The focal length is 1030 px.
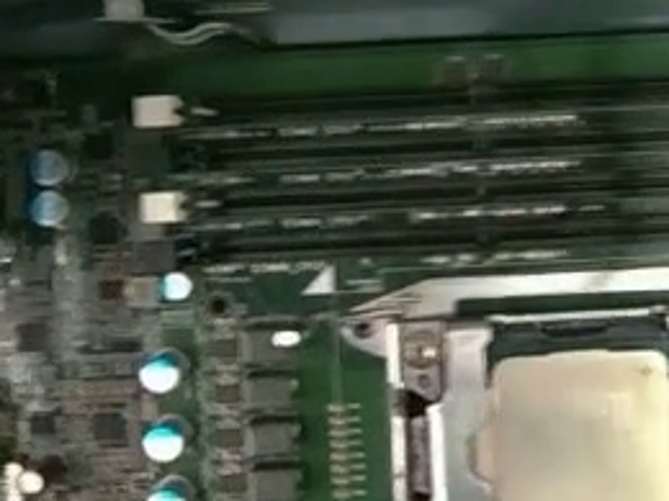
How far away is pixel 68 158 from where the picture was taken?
0.229m

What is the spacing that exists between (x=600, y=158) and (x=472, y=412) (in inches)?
2.47

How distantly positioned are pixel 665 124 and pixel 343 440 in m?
0.101

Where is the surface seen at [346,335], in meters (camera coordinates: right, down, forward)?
(0.003, 0.019, 0.231)

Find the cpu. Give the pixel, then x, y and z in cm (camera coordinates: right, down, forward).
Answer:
[580,440], at (5.3, 4.1, 22.4)

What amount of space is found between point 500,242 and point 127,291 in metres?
0.084

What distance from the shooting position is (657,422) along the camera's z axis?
223mm

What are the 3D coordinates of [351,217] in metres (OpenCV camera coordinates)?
(0.004, -0.008, 0.228)

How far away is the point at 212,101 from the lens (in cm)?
22.6

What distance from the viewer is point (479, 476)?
0.227m

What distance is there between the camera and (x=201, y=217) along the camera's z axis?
0.226 metres

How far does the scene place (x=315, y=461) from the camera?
0.767 feet

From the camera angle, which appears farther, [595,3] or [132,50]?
[132,50]

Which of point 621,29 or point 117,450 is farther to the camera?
point 117,450

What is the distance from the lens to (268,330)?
0.741 ft

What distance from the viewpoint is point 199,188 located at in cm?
22.4

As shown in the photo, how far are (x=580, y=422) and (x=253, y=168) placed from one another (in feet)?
0.296
